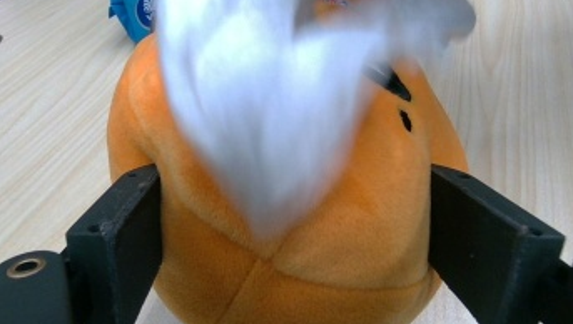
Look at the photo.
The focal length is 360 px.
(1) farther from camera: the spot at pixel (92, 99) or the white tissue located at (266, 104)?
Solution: spot at pixel (92, 99)
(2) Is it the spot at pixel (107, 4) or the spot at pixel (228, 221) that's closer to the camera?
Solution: spot at pixel (228, 221)
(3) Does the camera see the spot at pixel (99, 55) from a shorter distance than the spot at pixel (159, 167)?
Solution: No.
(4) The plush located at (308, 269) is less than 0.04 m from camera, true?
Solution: No.
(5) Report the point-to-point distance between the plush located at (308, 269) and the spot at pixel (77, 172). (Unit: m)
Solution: 0.186
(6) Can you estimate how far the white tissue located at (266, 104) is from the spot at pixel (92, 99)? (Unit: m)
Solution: 0.235
